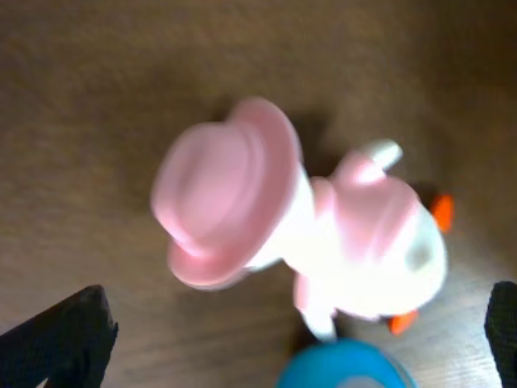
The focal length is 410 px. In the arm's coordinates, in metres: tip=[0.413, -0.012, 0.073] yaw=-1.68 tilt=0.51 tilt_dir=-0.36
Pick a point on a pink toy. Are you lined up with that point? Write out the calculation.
Pink toy: at (346, 225)
Where the gripper would land: (281, 260)
Error right in the image ≈ 0.022 m
Error up in the image ≈ 0.013 m
Image right, in the arm's axes = (cos(yaw), sin(yaw)) = (cos(-1.68), sin(-1.68)) = (-0.109, -0.994)
Image up, in the arm's axes = (-sin(yaw), cos(yaw)) = (0.994, -0.109)
Move = error right * image right + error up * image up = 0.022 * (-0.109, -0.994) + 0.013 * (0.994, -0.109) = (0.011, -0.023) m
Target = tip + move = (0.413, -0.012) + (0.011, -0.023) = (0.424, -0.035) m
Distance to move = sqrt(0.011^2 + (-0.023)^2) = 0.025 m
Lined up (within 0.02 m)? 0.025 >= 0.02, so no
